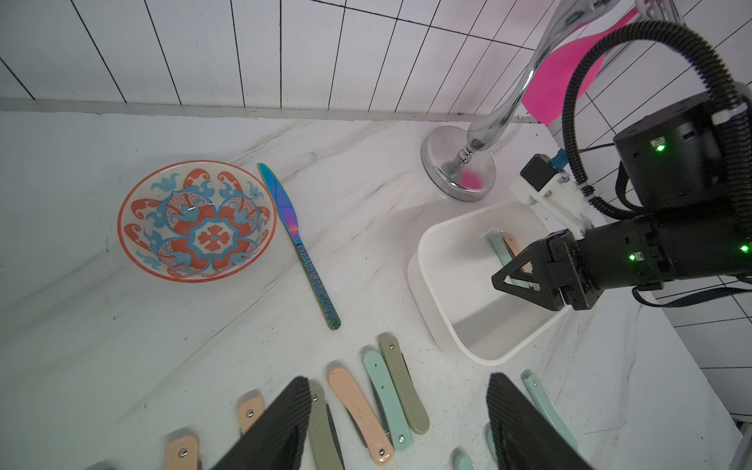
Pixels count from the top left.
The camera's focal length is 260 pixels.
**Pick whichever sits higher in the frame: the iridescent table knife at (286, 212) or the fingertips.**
the iridescent table knife at (286, 212)

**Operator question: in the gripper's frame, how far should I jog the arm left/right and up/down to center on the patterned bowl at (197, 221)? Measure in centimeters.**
20.7 centimeters left, 2.6 centimeters down

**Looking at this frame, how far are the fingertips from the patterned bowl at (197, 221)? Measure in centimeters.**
28.8 centimeters

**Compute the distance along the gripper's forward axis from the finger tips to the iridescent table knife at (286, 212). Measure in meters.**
0.248 meters

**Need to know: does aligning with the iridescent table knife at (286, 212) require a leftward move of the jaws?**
yes

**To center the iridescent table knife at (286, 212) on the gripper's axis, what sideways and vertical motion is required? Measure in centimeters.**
13.0 centimeters left, 3.8 centimeters down

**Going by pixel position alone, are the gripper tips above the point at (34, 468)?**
yes

